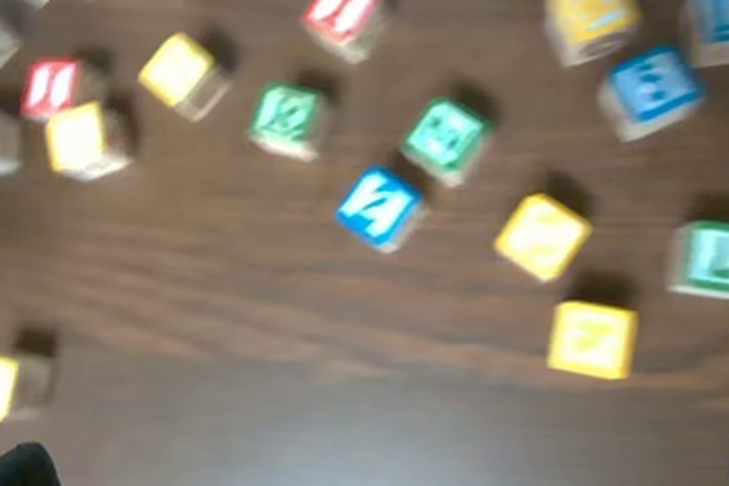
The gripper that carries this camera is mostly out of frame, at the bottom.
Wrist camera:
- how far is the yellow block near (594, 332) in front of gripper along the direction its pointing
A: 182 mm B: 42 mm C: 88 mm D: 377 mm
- A
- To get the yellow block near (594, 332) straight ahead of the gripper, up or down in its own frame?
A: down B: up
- A
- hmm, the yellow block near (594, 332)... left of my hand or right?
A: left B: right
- B
